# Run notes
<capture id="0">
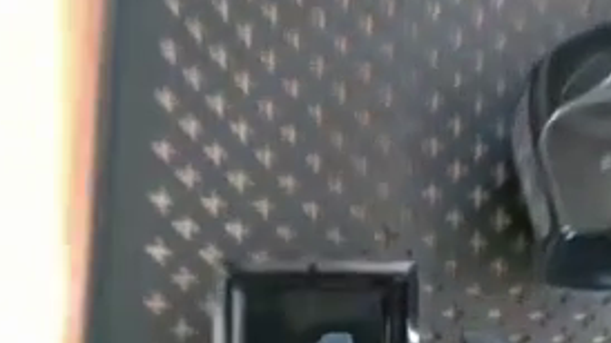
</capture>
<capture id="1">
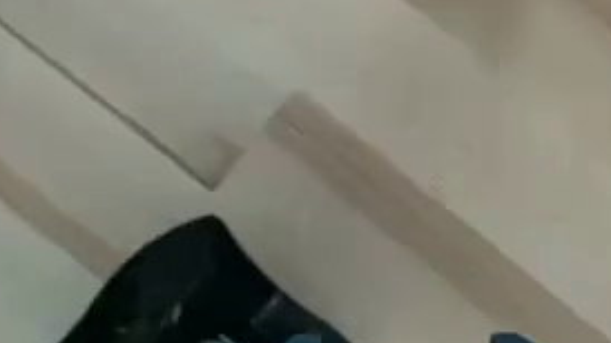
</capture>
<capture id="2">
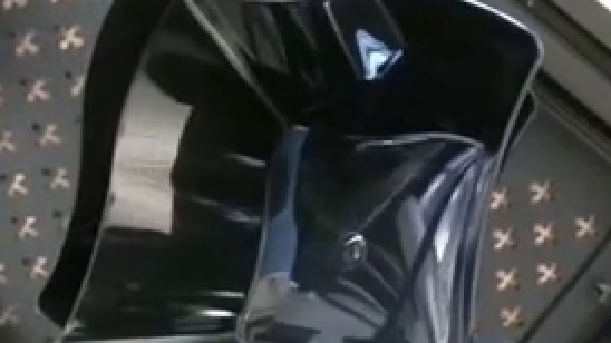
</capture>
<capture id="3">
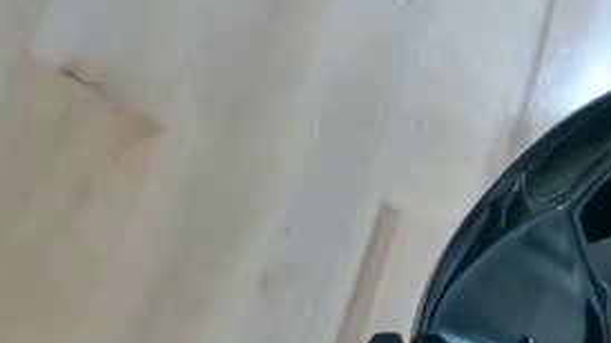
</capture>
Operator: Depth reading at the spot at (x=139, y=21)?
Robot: ~23.1 cm.
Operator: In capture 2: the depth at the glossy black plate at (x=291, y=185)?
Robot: ~16.0 cm.
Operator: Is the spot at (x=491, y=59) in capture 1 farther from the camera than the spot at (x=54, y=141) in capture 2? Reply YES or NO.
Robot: YES.
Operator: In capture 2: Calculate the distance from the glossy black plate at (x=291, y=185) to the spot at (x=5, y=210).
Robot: ~8.1 cm.
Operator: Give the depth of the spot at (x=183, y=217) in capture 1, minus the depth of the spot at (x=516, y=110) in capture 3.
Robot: -8.0 cm.
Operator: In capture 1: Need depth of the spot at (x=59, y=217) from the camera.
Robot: ~23.7 cm.
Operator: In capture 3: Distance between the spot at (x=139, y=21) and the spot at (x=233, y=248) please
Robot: ~7.6 cm.
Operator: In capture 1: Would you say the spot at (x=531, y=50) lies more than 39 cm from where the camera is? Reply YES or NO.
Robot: NO.
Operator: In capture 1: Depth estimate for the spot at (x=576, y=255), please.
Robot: ~23.6 cm.
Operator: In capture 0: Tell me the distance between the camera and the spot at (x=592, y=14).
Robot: ~26.4 cm.
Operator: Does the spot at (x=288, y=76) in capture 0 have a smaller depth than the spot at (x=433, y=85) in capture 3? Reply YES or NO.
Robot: YES.
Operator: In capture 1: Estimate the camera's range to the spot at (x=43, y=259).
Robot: ~23.7 cm.
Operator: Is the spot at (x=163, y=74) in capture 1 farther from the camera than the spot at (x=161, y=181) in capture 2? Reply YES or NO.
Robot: YES.
